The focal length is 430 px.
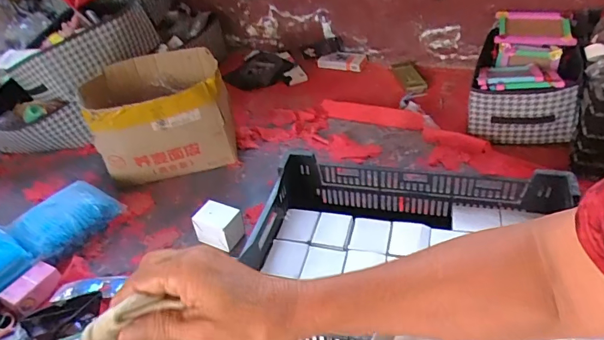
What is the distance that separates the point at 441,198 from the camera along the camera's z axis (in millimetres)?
944

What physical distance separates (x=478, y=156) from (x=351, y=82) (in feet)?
1.823

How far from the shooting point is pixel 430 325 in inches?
11.74

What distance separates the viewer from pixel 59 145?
1387 mm

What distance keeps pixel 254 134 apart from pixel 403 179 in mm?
586

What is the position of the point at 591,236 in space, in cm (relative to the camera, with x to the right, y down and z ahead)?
(16.7, 3.9, 24.7)

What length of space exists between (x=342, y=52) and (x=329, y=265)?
107.2 cm

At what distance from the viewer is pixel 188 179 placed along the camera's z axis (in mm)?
1192

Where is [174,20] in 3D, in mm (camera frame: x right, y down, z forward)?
(-520, -609, 1742)

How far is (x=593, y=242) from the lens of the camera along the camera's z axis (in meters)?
0.246

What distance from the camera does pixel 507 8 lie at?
140.6 centimetres

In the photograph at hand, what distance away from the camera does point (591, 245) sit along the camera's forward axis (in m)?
0.250

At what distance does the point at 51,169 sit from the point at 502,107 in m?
1.358

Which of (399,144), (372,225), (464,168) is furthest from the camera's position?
(399,144)

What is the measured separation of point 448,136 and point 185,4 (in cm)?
125.2

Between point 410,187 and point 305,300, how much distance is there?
0.714m

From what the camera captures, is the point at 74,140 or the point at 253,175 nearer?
the point at 253,175

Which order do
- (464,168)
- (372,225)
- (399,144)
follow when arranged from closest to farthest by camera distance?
(372,225)
(464,168)
(399,144)

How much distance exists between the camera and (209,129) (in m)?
1.172

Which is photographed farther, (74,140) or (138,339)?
(74,140)

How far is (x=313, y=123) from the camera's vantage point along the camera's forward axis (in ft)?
4.587

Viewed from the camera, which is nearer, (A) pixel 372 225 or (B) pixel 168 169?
(A) pixel 372 225

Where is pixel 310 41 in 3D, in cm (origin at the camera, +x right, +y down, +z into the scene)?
(3.5, -52.6, 175.3)
